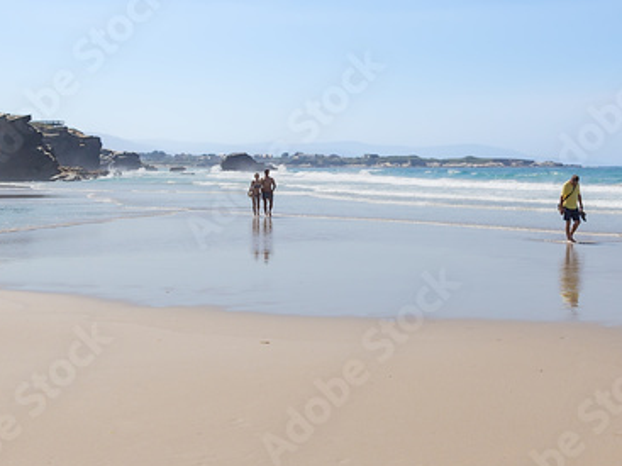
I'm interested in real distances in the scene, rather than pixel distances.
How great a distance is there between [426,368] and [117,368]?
312 centimetres

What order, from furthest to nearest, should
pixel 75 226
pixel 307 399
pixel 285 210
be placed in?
1. pixel 285 210
2. pixel 75 226
3. pixel 307 399

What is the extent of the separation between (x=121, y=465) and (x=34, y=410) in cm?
173

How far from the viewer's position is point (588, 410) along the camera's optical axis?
270 inches

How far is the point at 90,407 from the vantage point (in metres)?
7.55

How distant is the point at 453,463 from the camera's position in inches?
229

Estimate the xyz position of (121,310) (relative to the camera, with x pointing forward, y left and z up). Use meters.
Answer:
(12.51, 2.60, -1.06)

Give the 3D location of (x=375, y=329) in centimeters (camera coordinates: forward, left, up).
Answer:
(1066, -89, -121)

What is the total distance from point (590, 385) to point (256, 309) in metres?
5.90

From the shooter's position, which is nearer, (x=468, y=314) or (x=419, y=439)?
(x=419, y=439)

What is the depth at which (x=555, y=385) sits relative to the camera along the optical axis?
25.3ft

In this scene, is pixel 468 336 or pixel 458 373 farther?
pixel 468 336

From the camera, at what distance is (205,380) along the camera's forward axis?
27.3 ft

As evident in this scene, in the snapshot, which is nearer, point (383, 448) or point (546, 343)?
point (383, 448)

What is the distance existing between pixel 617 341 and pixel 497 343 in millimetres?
1459

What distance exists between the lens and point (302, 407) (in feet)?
23.9

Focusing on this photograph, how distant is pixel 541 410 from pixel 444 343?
9.30 ft

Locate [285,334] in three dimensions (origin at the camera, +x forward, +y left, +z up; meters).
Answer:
(10.51, 0.24, -1.23)

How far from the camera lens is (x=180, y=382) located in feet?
27.2

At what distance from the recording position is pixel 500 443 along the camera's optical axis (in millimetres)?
6195

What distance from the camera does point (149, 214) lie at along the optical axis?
3658 cm

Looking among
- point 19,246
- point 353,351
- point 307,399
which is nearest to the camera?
point 307,399

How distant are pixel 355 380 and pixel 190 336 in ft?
9.93
